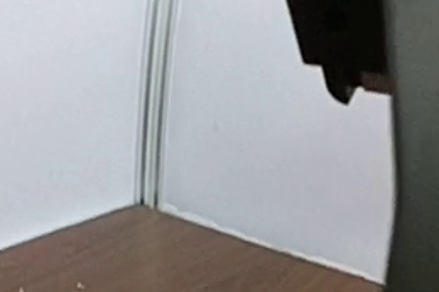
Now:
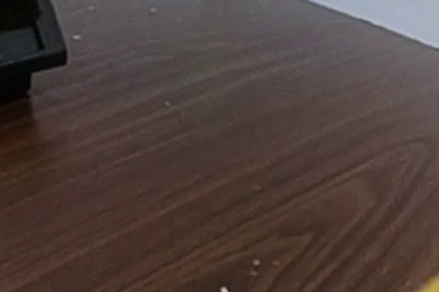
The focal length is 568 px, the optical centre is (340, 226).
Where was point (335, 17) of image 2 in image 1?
[257, 256]
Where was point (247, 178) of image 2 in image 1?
out of view
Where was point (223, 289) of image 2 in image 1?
out of view
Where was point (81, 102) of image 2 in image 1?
out of view
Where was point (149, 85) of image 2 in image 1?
out of view
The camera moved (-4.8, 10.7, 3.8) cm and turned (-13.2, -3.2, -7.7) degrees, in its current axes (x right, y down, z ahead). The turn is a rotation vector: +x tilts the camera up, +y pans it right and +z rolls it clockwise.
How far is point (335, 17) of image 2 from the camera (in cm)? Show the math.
In image 1: (257, 256)
Lens distortion: too large to triangulate
Estimated depth ≈ 60.2 cm
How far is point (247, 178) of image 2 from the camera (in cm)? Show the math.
In image 1: out of view, so can't triangulate
Estimated depth ≈ 27.7 cm
